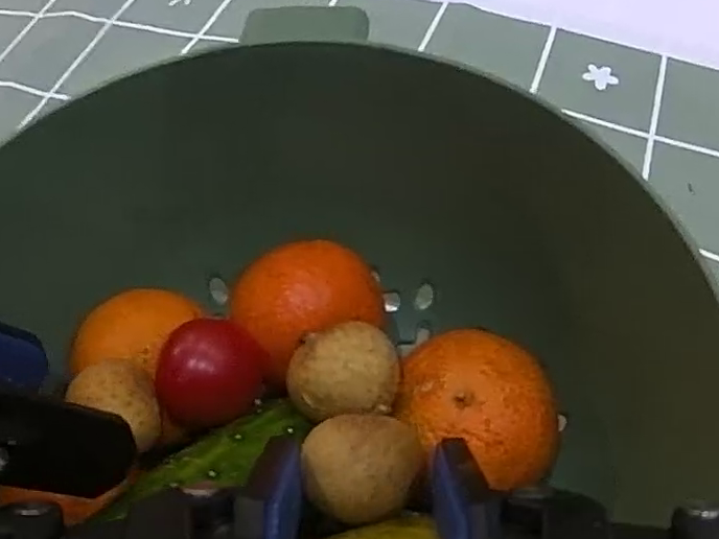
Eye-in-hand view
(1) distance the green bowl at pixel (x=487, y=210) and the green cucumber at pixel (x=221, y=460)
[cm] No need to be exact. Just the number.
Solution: 9
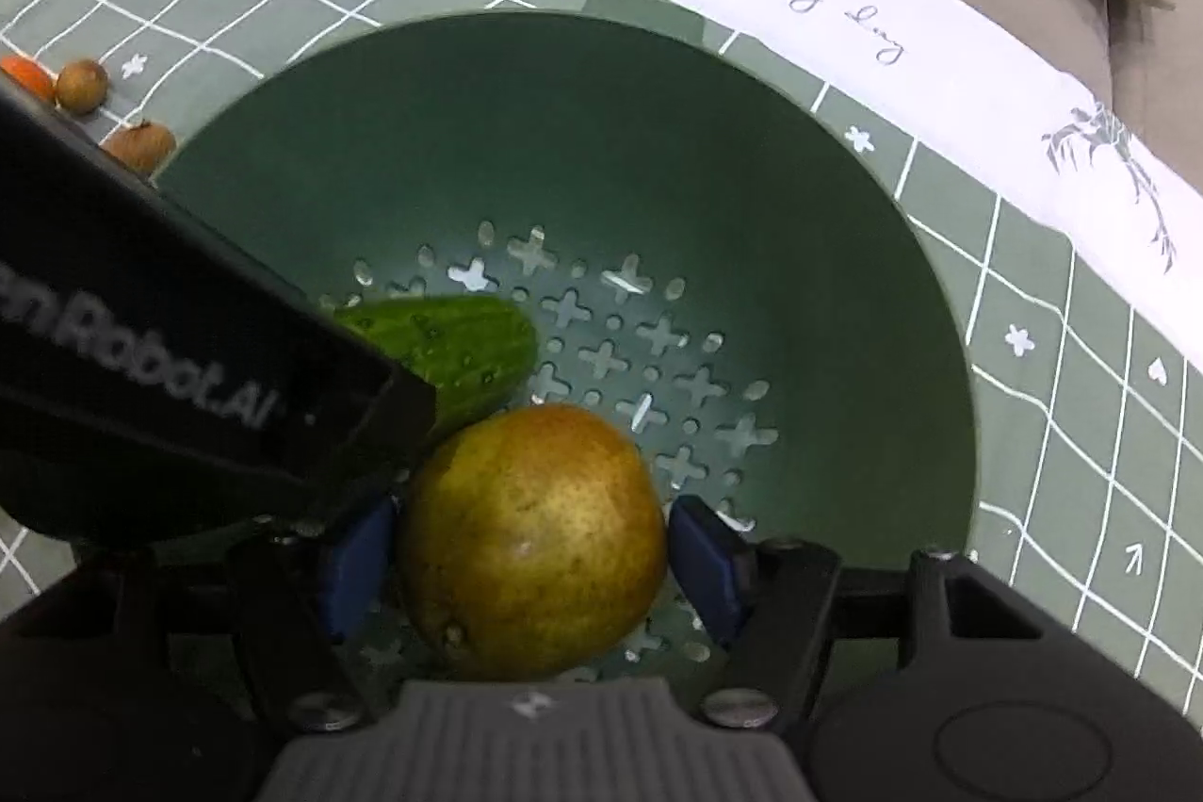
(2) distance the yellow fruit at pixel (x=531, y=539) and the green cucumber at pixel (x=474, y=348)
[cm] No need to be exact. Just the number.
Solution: 6
